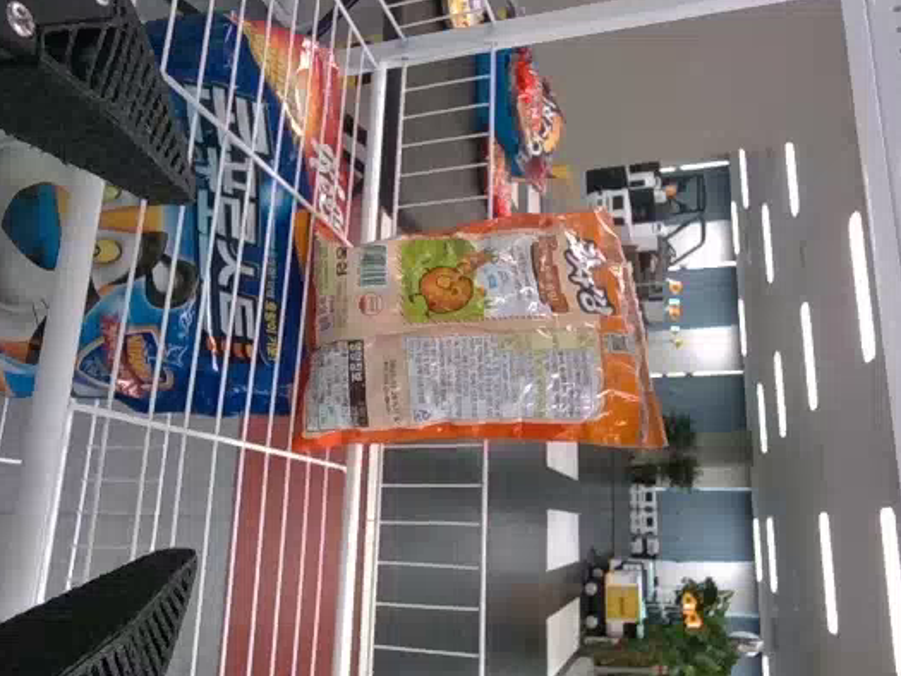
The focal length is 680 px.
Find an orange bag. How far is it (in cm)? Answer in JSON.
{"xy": [476, 335], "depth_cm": 40.3}
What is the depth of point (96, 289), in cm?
42.2
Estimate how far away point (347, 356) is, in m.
0.400
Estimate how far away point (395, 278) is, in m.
0.410
